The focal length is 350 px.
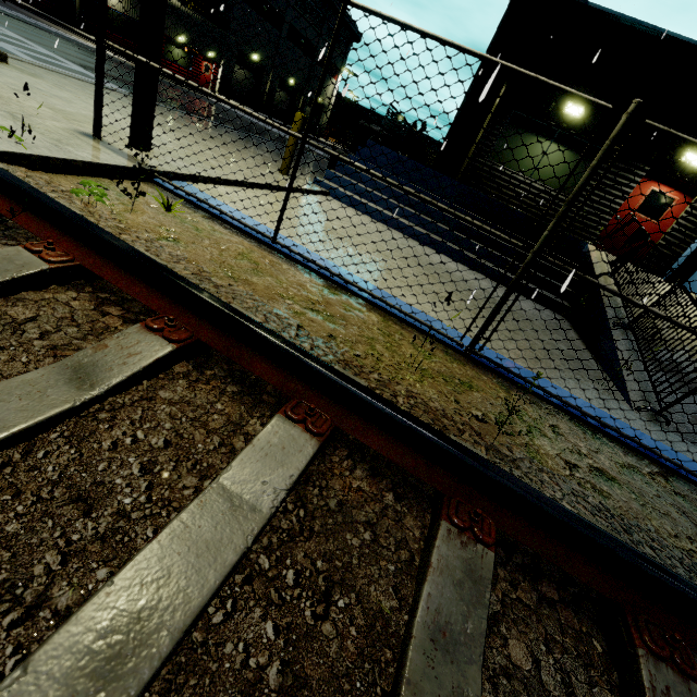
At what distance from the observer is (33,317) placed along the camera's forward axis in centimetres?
151

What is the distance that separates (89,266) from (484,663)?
2347mm

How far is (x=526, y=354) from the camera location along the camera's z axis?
413 centimetres

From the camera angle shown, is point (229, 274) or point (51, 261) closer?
point (51, 261)

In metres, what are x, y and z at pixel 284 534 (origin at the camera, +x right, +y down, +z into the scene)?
(-0.22, 0.63, 1.18)

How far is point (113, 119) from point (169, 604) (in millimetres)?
6835

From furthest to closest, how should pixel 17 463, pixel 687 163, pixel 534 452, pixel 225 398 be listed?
pixel 687 163
pixel 534 452
pixel 225 398
pixel 17 463

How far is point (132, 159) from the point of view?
3.93 m

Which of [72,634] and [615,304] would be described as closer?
[72,634]

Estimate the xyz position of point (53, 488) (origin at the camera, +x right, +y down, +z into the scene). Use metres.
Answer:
(-0.87, 0.41, 1.02)

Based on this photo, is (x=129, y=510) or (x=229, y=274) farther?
(x=229, y=274)

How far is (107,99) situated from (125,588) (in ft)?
28.5

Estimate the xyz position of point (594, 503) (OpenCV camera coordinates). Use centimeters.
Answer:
(153, 97, 218)

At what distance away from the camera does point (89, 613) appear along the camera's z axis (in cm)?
79

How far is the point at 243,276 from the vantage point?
2924 mm

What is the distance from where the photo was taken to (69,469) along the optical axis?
1.07 meters

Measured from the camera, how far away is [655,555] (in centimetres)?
192

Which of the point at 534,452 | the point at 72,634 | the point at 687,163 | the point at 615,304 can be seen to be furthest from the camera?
the point at 687,163

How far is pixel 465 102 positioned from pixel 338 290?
10.8 meters

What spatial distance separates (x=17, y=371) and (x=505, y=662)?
1.94m

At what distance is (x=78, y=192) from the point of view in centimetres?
268

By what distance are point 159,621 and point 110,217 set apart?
3.00 meters

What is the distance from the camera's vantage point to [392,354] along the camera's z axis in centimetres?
283
